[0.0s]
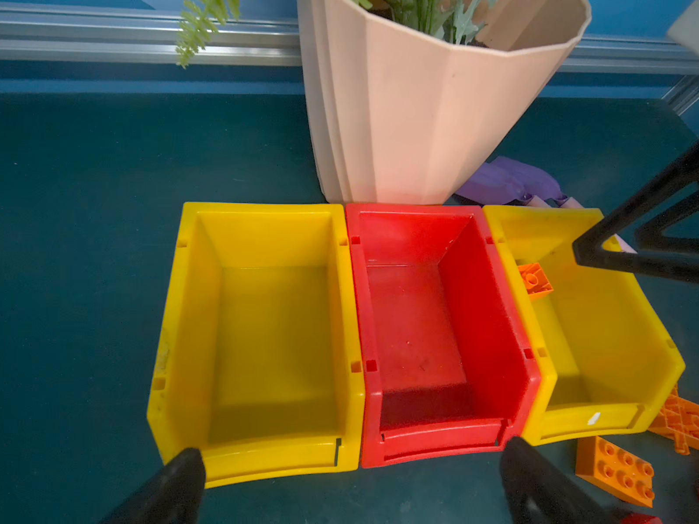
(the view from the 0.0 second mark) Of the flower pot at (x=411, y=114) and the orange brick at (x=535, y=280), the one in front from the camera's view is the flower pot.
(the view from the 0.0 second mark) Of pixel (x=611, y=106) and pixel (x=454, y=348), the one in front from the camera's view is pixel (x=454, y=348).
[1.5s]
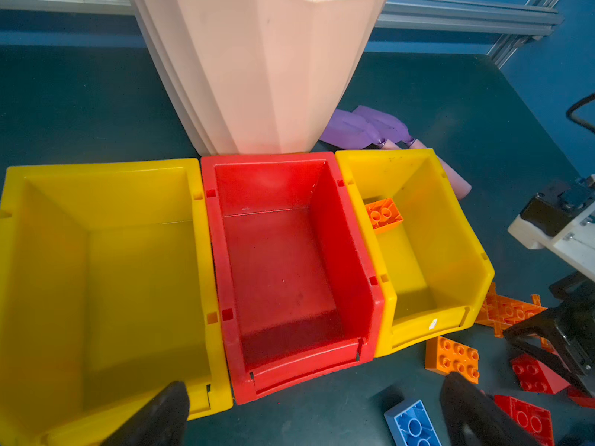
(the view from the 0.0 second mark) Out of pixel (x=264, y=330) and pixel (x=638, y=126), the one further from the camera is pixel (x=638, y=126).
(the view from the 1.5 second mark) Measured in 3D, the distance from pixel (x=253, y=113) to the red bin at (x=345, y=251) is 13.0 cm.
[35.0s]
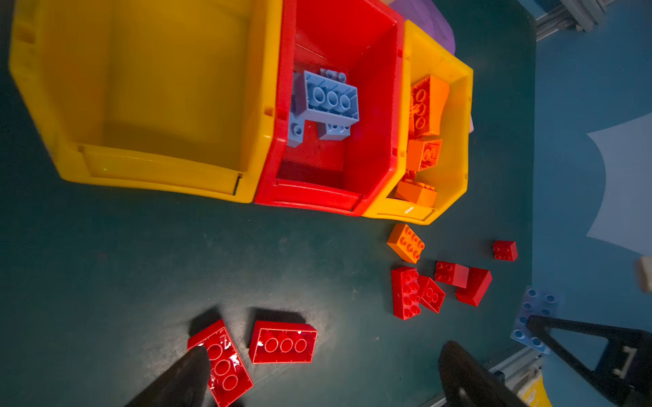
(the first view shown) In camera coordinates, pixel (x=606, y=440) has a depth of 25.8 cm.
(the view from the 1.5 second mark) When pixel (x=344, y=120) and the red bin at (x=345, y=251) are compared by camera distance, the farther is pixel (x=344, y=120).
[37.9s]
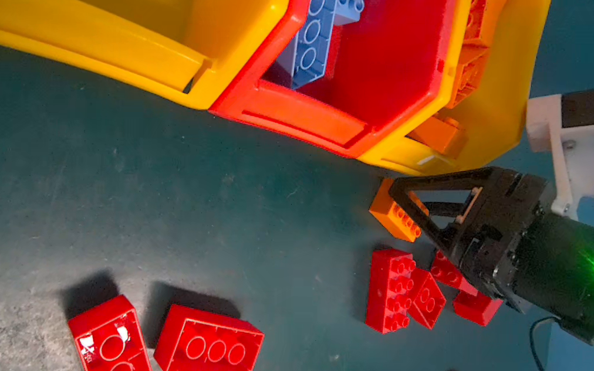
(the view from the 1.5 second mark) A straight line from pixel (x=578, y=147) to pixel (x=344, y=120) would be 49.0 cm long.
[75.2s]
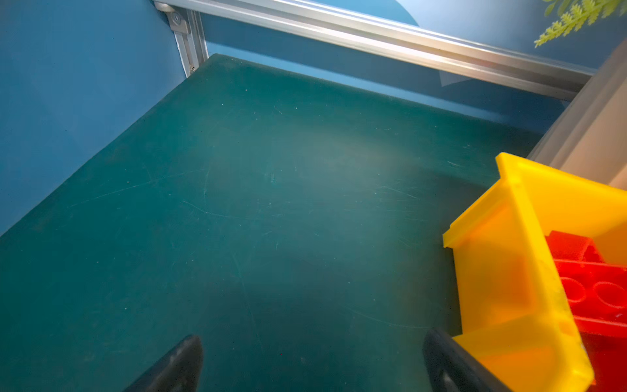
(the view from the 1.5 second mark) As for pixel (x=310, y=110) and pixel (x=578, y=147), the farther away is pixel (x=578, y=147).
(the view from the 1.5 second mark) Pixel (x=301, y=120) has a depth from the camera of 22.0 cm.
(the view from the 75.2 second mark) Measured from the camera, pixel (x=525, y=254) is 12.1 cm away.
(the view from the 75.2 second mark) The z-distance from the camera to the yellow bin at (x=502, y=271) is 14.0 cm.
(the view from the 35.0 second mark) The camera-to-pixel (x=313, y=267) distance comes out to 26.6 cm.
